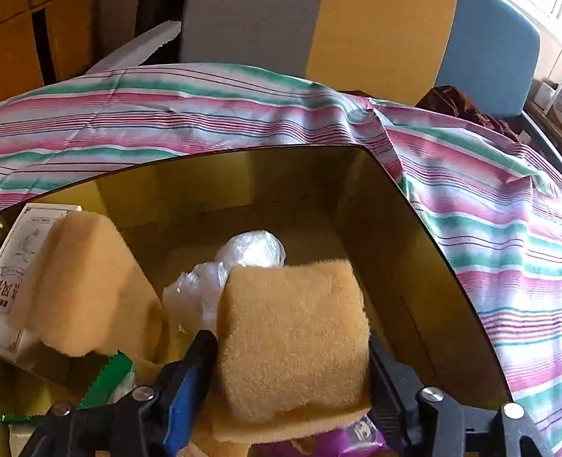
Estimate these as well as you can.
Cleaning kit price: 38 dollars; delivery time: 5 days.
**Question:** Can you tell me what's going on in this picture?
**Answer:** A dark gripper is around a tan, sponge-like block over a gold-coloured container holding assorted items, with striped fabric behind it.

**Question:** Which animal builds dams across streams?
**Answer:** The beaver

**Question:** Work out whether the gold-lined box at <414, 229> or the tan sponge at <293, 340> is the more distant one.
**Answer:** The gold-lined box.

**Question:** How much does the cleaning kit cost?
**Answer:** The cleaning kit costs 38 dollars.

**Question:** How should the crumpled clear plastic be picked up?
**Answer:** Pinch it gently by a loose fold so it doesn't tear or slip away.

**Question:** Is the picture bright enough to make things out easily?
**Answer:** Yes, the scene is well lit and most things are easy to make out.

